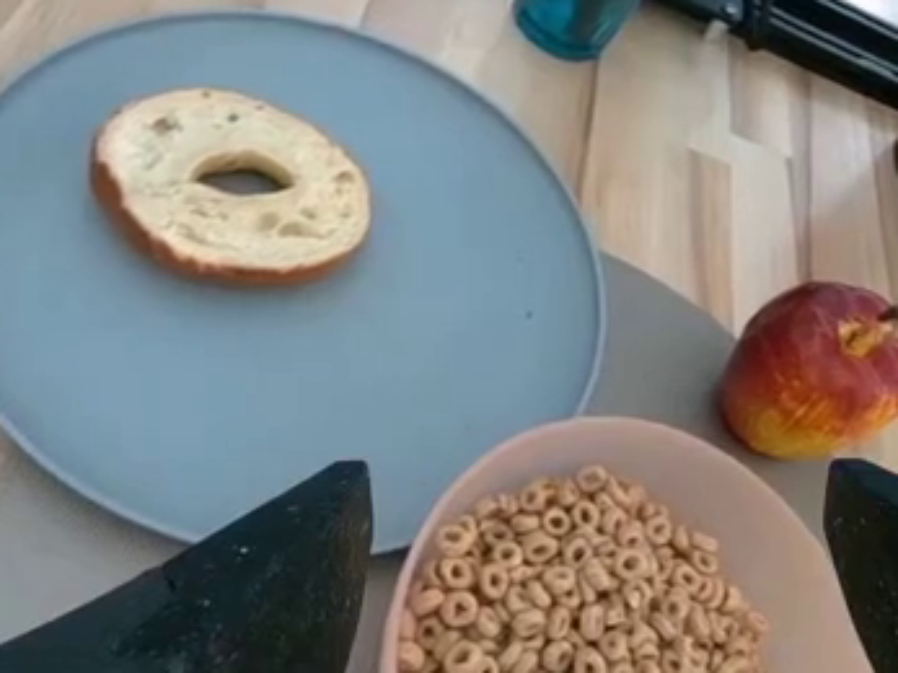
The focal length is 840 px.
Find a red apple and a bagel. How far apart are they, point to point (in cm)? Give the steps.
Red apple: at (821, 368), depth ≈ 34.3 cm
Bagel: at (182, 135), depth ≈ 34.4 cm
Gap across the image ≈ 27.9 cm
Depth gap = 34.4 - 34.3 = 0.1 cm
Straight-line distance = sqrt(gap across the image^2 + depth gap^2) = sqrt(27.9^2 + 0.1^2) = 27.9 cm
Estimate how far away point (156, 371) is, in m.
0.306
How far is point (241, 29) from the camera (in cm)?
39.7
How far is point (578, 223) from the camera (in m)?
0.411
